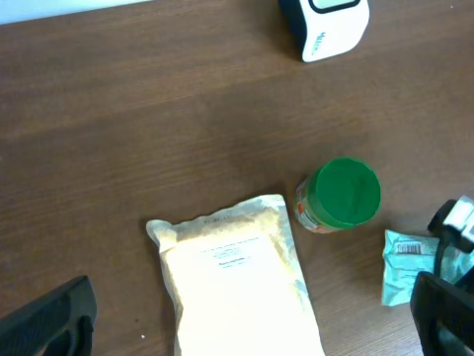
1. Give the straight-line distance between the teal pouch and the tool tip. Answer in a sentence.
It measures 323 millimeters.
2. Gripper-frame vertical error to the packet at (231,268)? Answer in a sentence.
Move 152 millimeters down.
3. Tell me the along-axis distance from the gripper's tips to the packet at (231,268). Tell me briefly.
Roughly 181 millimeters.
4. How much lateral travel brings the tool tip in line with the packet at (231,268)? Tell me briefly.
Best guess: 24 millimeters left.
